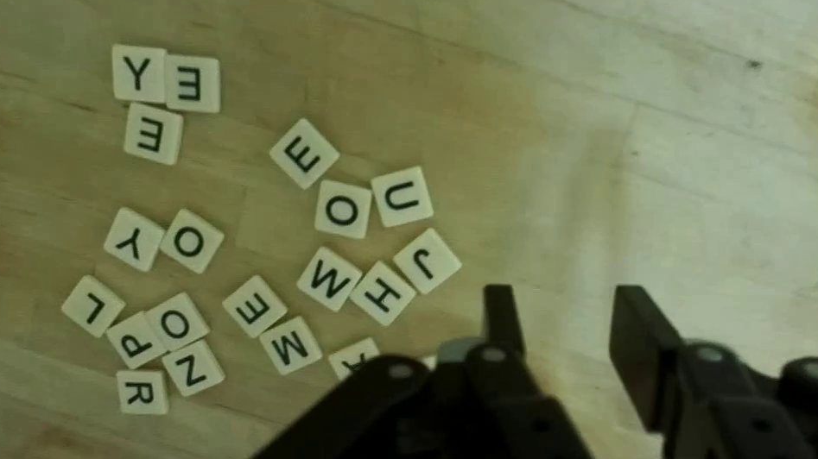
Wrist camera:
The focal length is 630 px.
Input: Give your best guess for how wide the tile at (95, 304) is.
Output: Around 1.9 cm across.
